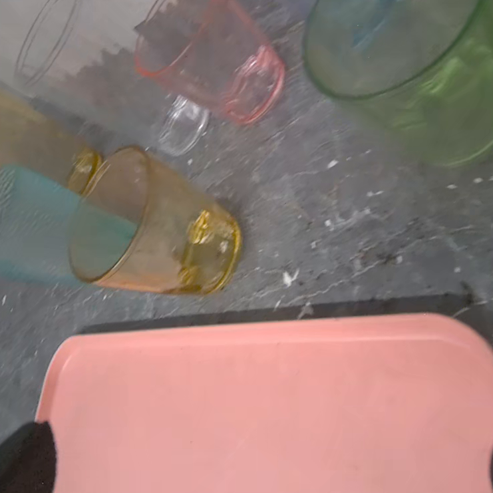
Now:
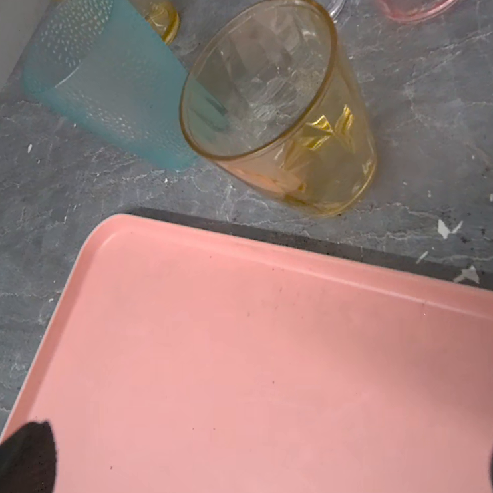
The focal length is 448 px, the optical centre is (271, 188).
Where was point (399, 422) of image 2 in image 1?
[274, 443]
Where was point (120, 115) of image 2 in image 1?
[42, 260]
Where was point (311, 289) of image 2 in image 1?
[208, 356]
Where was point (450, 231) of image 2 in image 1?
[291, 279]
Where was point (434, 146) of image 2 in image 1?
[276, 215]
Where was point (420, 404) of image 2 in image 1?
[285, 423]
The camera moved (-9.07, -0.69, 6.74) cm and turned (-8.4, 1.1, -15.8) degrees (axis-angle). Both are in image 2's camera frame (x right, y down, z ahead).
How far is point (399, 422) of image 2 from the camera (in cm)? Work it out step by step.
Same point in image 1: (274, 443)
Lens distortion: small, but non-square pixels can throw off triangulation
Depth by eye ≈ 19.6 cm
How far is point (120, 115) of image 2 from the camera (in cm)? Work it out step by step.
Same point in image 1: (42, 260)
Lens distortion: small
Without the rotation = (42, 260) rotated by (8.4, -1.1, 15.8) degrees = (30, 128)
Parallax in x = 30 - 120 = -90 px
Pixels from centre = 30 - 271 = -241 px
Depth = (focal length × move right - pixels from centre × move ahead) / parallax = (448 × (-9.07) - (-241) × 6.74) / (-90) = (-4063.36 - (-1624.34)) / (-90) = -2439.02 / (-90) = 27.1 cm
